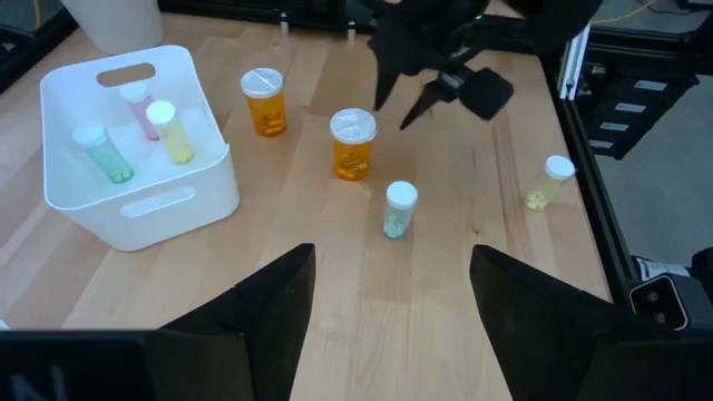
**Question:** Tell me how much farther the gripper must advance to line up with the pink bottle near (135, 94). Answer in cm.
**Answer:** 28.6 cm

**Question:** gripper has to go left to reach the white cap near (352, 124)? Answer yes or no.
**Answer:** Yes

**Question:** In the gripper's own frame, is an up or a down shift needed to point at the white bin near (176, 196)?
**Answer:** Down

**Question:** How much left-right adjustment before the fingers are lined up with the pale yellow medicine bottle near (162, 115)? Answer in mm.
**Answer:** 202 mm to the left

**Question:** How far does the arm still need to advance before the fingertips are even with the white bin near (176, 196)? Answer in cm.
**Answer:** 18.9 cm

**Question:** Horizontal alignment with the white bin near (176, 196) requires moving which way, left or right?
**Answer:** Left

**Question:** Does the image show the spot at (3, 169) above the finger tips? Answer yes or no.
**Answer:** Yes

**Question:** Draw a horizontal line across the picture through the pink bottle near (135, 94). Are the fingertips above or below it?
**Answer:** Below

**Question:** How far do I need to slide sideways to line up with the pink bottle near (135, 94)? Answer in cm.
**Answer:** 24.2 cm to the left

